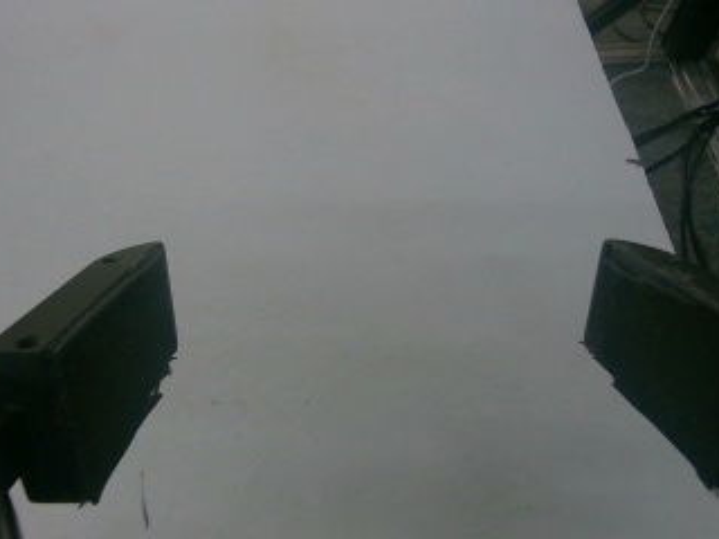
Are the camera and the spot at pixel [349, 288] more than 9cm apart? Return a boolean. True
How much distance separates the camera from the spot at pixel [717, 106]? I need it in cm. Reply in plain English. From the lens, the spot at pixel [717, 106] is about 118.2cm away.
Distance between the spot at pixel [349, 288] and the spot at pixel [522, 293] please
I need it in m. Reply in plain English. From the spot at pixel [349, 288] to the spot at pixel [522, 293] it is 0.059m.
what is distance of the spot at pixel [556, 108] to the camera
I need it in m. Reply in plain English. From where the picture was taken, the spot at pixel [556, 108] is about 0.218m away.
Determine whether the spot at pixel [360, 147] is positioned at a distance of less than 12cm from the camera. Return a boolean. False
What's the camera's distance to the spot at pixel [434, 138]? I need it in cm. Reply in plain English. The distance from the camera to the spot at pixel [434, 138] is 21.2cm.
